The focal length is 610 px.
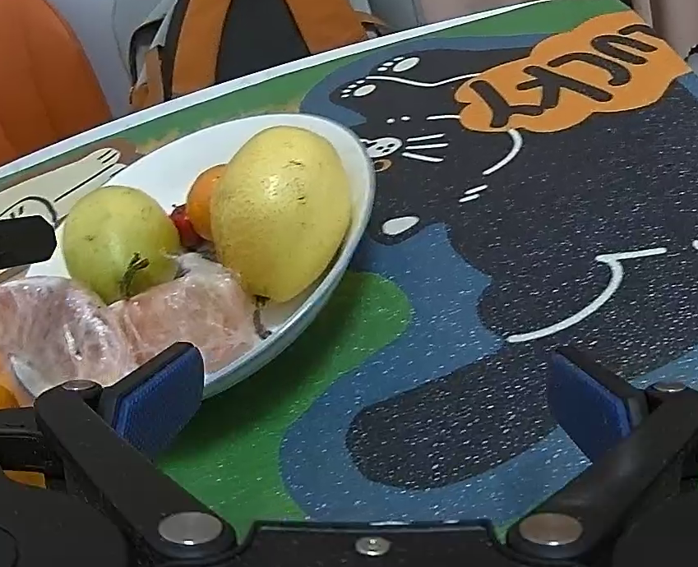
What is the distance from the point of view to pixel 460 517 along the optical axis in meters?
0.19

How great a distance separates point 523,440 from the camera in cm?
20.1

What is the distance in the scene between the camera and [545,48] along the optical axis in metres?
0.38

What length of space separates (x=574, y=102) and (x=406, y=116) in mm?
106

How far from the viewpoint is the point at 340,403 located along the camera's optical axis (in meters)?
0.24

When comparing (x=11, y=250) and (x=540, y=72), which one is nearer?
(x=11, y=250)

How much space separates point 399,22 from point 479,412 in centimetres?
62.1

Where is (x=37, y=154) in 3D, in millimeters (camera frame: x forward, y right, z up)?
(580, -331, 127)

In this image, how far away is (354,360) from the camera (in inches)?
9.97

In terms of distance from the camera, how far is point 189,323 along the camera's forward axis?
0.25 meters

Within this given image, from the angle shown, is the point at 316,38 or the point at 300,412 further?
the point at 316,38

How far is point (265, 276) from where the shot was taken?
0.826 ft

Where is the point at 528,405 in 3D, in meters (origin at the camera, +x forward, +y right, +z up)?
(0.210, 0.063, -0.045)

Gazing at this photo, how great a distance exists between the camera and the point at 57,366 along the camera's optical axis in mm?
249

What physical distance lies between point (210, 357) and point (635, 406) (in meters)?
0.18

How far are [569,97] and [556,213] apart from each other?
4.00 inches

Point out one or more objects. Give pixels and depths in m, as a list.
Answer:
- plate (360, 195): 0.263 m

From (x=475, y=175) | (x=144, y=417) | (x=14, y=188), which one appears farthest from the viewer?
(x=14, y=188)
